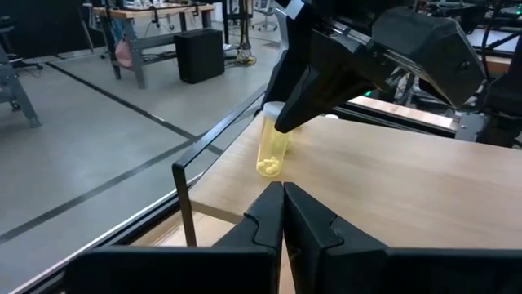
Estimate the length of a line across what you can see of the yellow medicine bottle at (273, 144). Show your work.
True size ≈ 6.6 cm
Opposite edges: (269, 176), (279, 101)
Apparent size = √((279 − 269)² + (176 − 101)²) = 76 px
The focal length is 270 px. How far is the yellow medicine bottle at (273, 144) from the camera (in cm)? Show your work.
Distance = focal length × true size ÷ apparent size = 270 × 6.6 ÷ 76 = 23.4 cm
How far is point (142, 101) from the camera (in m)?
2.880
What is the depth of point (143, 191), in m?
1.685
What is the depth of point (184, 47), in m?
3.122
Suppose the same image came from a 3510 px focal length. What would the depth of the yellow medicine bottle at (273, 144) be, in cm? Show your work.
Distance = focal length × true size ÷ apparent size = 3510 × 6.6 ÷ 76 = 304.8 cm
